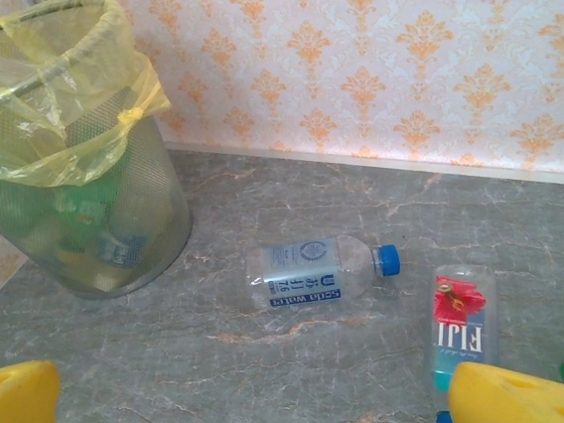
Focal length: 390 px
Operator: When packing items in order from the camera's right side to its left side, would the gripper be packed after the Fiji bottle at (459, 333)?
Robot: Yes.
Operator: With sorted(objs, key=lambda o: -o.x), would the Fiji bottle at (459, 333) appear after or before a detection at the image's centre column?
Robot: Before.
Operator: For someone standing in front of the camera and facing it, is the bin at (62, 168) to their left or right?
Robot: Right.
